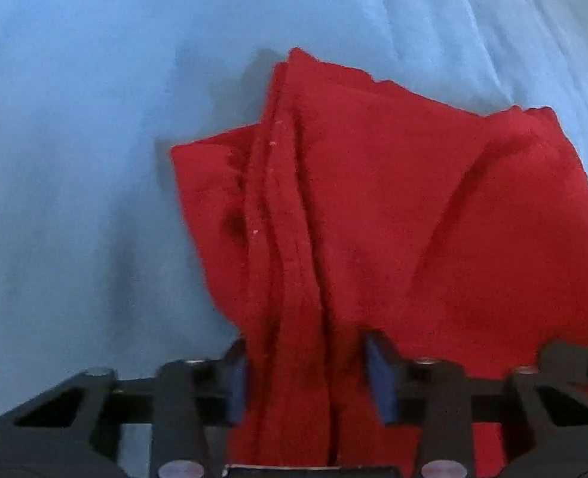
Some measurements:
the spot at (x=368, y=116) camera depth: 189 mm
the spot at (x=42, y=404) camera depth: 78 mm
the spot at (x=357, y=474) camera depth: 61 mm
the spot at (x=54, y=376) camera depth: 124 mm
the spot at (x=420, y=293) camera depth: 171 mm
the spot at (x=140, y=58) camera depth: 179 mm
